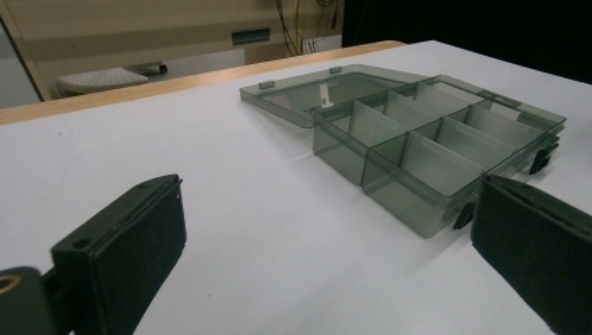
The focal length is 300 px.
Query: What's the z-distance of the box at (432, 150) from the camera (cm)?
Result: Roughly 23.0 cm
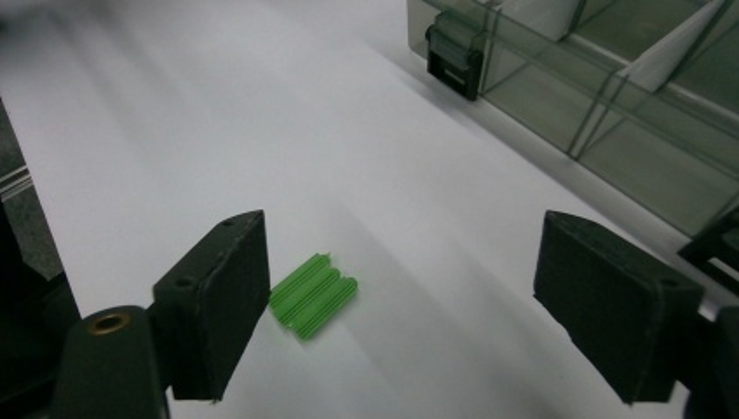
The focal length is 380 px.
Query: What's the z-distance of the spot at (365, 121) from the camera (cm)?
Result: Roughly 16.8 cm
